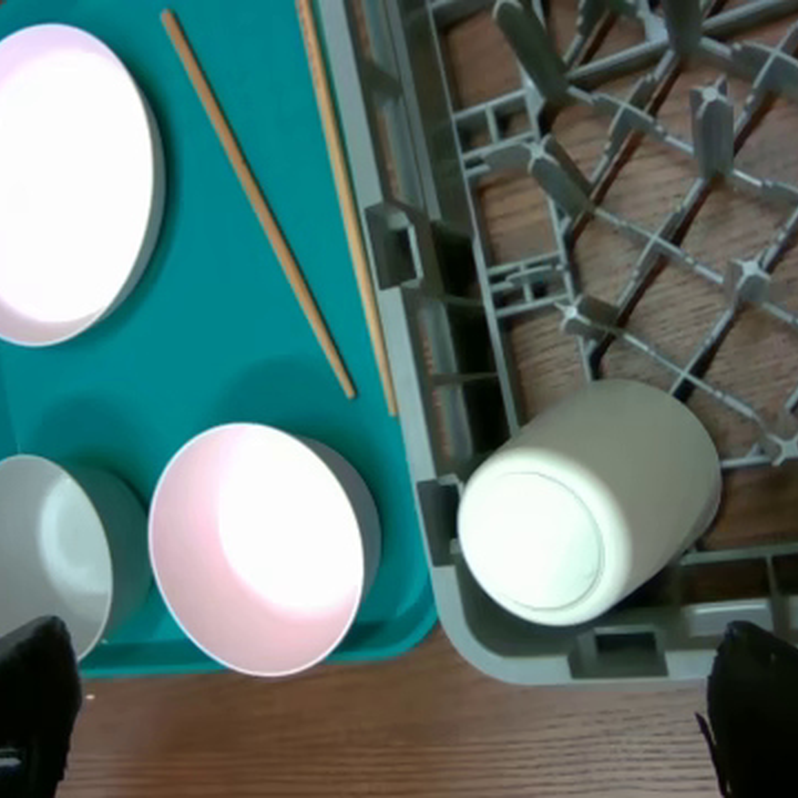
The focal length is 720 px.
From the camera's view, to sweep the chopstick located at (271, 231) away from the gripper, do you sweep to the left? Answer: yes
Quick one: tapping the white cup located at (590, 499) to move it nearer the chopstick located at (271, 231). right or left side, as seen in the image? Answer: right
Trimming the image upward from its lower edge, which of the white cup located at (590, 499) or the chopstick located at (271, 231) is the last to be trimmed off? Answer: the chopstick
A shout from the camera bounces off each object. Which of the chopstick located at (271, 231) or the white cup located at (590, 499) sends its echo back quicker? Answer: the white cup
